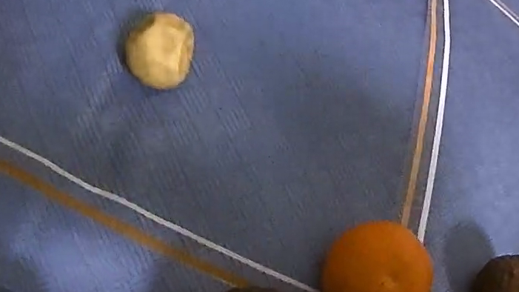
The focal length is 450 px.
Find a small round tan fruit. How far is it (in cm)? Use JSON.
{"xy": [161, 45], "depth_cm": 13.9}
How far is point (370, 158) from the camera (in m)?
0.169
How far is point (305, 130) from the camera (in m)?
0.164
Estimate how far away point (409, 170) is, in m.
0.173
